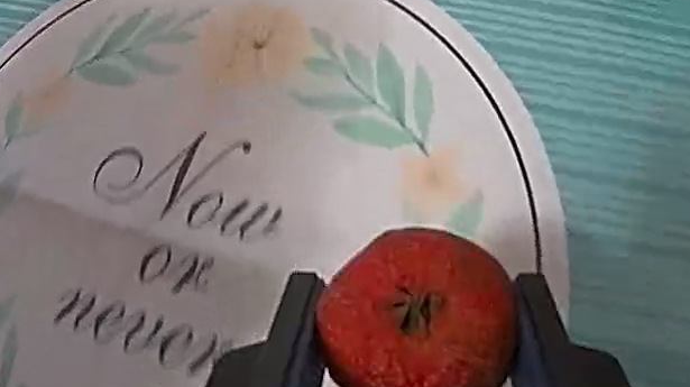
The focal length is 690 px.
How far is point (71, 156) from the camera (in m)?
0.18
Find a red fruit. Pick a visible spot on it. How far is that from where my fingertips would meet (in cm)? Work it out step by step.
Where the fingertips would meet: pixel (421, 301), depth ≈ 12.9 cm
Red fruit: pixel (415, 321), depth ≈ 10.1 cm
Forward = object depth − fingertip depth = 10.1 − 12.9 = -2.8 cm
Right of the fingertips ≈ -0.1 cm
Down from the fingertips ≈ -0.5 cm
Total distance = √(forward² + right² + down²) = √((-2.8)² + (-0.1)² + (-0.5)²) = 2.8 cm
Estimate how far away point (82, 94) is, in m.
0.19
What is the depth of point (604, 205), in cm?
16.9
